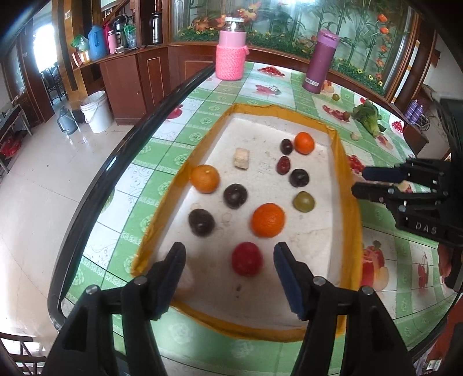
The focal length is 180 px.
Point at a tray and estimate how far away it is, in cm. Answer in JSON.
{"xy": [237, 306], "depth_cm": 14.1}
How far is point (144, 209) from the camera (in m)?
0.188
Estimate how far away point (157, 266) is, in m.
0.087
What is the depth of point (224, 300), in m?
0.144
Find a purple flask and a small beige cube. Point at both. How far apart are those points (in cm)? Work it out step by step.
Purple flask: pixel (320, 69), depth ≈ 36.5 cm
Small beige cube: pixel (242, 154), depth ≈ 21.3 cm
Gap across the image ≈ 41.1 cm
Depth gap = 36.5 - 21.3 = 15.2 cm
Distance = √(gap across the image² + depth gap²) = √(41.1² + 15.2²) = 43.8 cm
